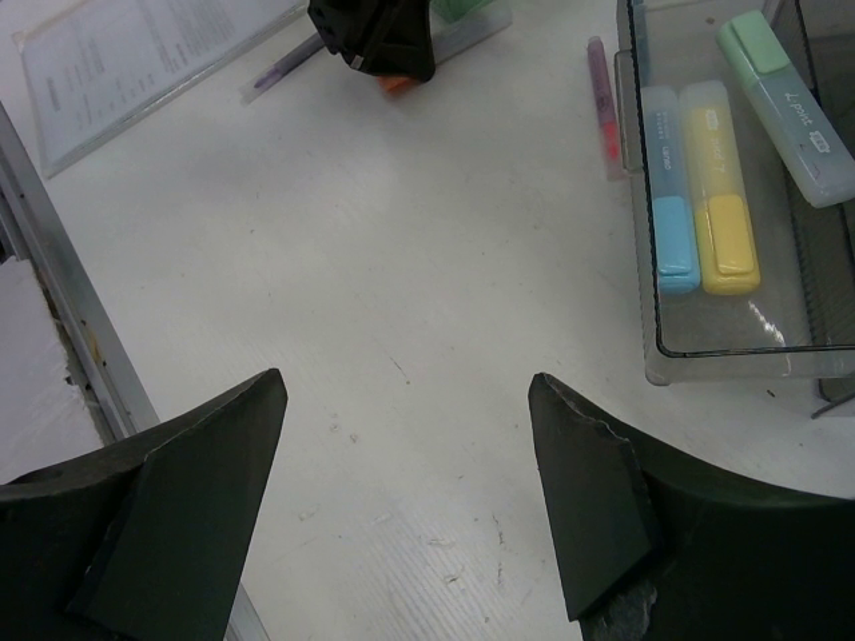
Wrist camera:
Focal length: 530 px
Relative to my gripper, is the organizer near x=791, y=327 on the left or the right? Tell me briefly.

The organizer near x=791, y=327 lies to the gripper's right.

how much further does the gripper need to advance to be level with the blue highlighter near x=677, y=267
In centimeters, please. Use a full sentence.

The blue highlighter near x=677, y=267 lies ahead of the gripper tips, along the gripper axis, by 8.9 cm.

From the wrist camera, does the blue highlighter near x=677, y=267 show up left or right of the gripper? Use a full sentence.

Relative to my fingers, the blue highlighter near x=677, y=267 is on my right.

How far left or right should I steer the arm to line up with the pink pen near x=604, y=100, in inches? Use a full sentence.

The off-center distance of the pink pen near x=604, y=100 from the gripper centerline is 5.0 in right.

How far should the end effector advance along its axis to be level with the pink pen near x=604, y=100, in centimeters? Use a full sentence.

Along where the gripper points, the separation between its tips and the pink pen near x=604, y=100 is 27.0 cm.

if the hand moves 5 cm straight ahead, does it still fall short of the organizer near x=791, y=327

Yes

